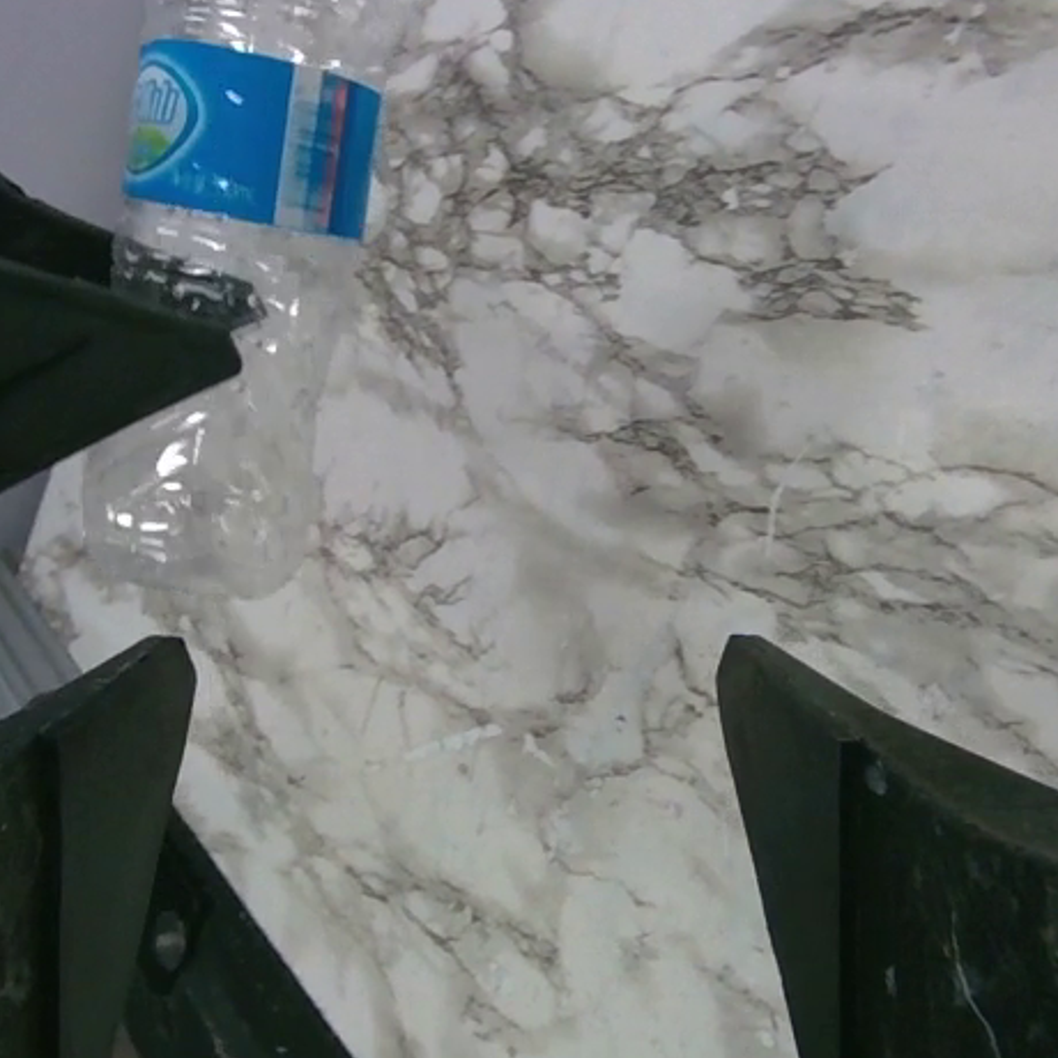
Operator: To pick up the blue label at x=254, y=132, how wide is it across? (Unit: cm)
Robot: I'd estimate 3.8 cm.
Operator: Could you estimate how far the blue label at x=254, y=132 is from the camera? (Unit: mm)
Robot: Roughly 237 mm.
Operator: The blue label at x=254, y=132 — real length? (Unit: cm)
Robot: Best guess, 5.8 cm.
